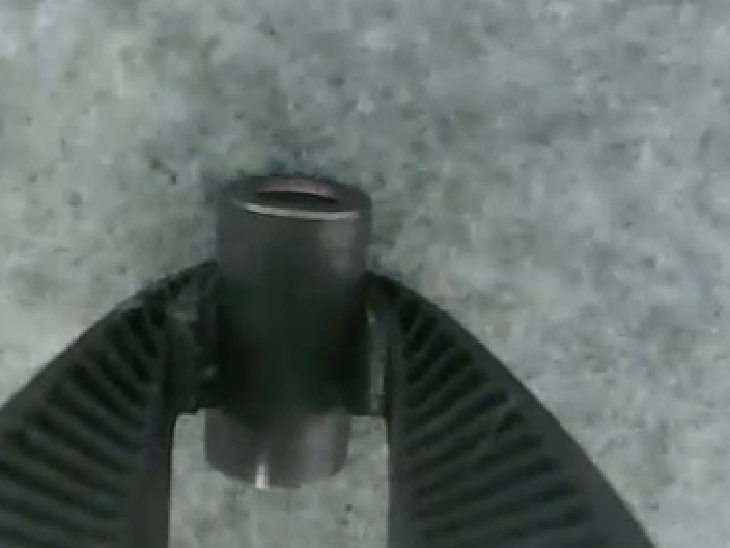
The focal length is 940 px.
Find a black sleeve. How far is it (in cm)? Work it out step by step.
Position in the image: (287, 260)
Endpoints: (284, 487), (298, 174)
Apparent size = √((298 - 284)² + (487 - 174)²) = 313 px
Real size ≈ 3.7 cm
Depth = focal length · real size / apparent size = 940 · 3.7 / 313 = 11.1 cm
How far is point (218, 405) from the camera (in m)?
0.114
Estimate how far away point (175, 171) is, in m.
0.116
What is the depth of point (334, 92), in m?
0.115
